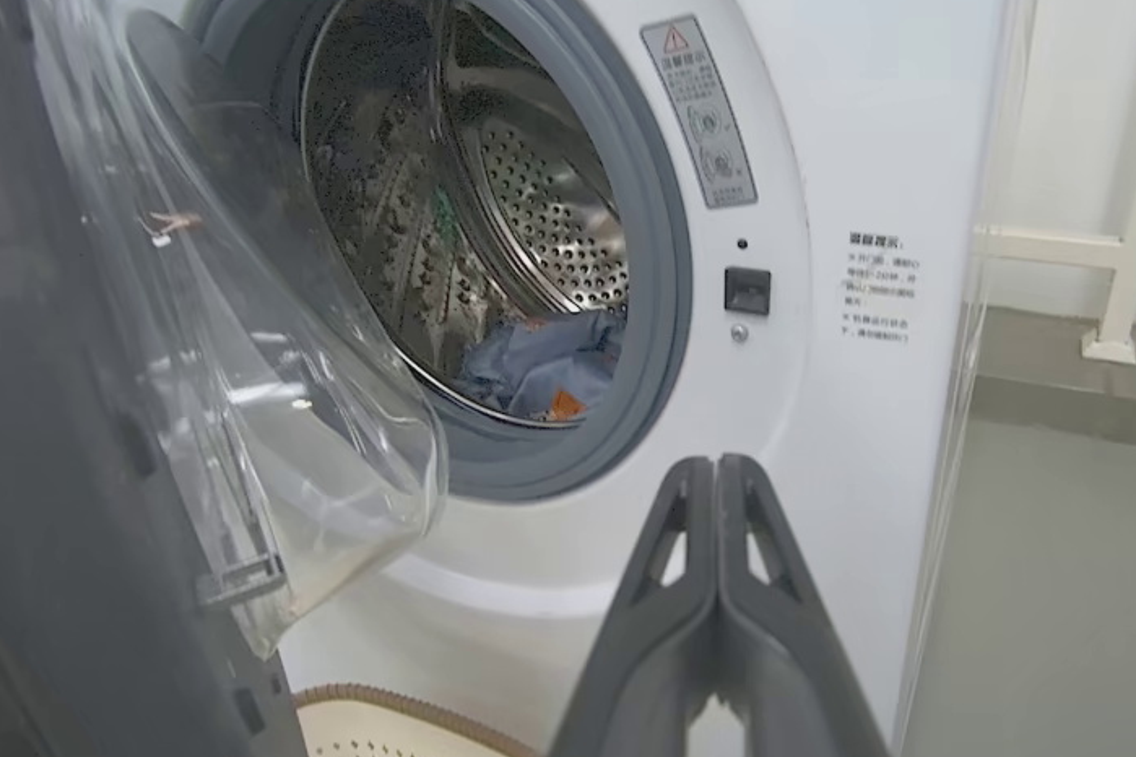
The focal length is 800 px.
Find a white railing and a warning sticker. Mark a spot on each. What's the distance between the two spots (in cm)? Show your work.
White railing: at (1135, 252), depth ≈ 101.6 cm
Warning sticker: at (672, 38), depth ≈ 32.0 cm
Gap in the image plane ≈ 58.1 cm
Depth gap = 101.6 - 32.0 = 69.6 cm
Distance = sqrt(gap in the image plane^2 + depth gap^2) = sqrt(58.1^2 + 69.6^2) = 90.7 cm
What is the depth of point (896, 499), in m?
0.352
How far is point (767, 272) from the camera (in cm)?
34.8
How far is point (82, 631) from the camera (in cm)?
14.3
